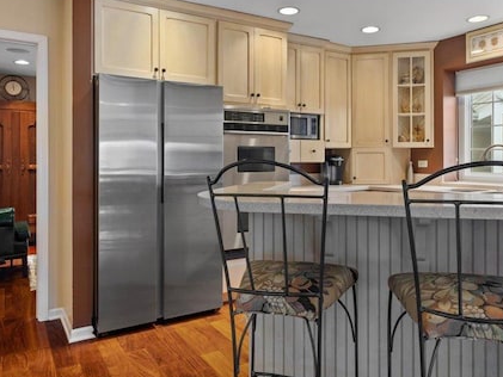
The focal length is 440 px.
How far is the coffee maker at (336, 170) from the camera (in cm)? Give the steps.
Edge pixels: (335, 155), (334, 184)
True size ~ 31.8 cm
Apparent size = sqrt((335 - 334)**2 + (184 - 155)**2) = 29 px
Depth = focal length * true size / apparent size = 440 * 31.8 / 29 = 482.5 cm
